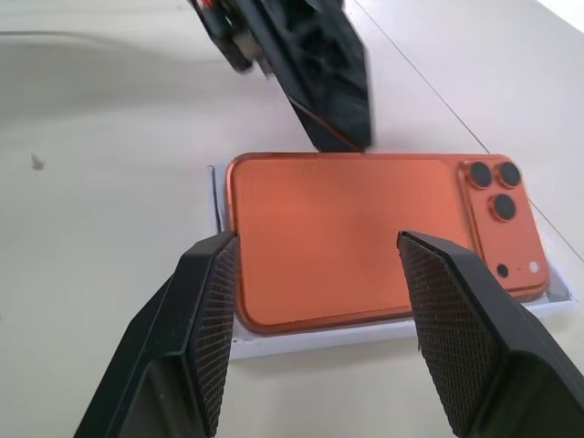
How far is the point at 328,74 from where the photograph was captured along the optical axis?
12.9cm

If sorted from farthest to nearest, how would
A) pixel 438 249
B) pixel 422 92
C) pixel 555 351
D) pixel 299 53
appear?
pixel 422 92, pixel 299 53, pixel 438 249, pixel 555 351

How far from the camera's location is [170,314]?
2.50 inches

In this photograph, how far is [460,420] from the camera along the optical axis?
68mm

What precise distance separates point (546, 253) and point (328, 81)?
0.618ft

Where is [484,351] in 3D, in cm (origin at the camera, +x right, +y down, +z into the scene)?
(3.3, 2.2, 6.0)

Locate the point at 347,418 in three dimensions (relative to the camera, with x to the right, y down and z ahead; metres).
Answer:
(0.022, 0.074, 0.132)

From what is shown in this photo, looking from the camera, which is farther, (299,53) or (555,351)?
(299,53)

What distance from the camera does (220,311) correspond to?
75 millimetres

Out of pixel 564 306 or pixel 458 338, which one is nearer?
pixel 458 338

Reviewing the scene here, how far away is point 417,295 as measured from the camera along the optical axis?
9.0cm

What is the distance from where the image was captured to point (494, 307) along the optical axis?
6.2 centimetres

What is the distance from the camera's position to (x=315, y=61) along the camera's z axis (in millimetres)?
128

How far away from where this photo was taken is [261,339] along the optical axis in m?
0.138

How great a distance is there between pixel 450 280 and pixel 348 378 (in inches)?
3.44

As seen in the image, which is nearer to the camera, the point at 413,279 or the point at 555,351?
the point at 555,351

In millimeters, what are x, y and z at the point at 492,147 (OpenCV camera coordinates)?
(167, -58, 291)

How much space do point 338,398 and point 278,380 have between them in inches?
0.93

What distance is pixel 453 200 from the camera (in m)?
0.185

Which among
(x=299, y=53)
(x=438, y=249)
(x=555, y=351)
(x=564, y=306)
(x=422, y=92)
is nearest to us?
(x=555, y=351)

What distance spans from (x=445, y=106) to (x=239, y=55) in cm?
23.6

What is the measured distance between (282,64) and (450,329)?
10.1cm

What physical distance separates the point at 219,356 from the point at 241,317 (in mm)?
62
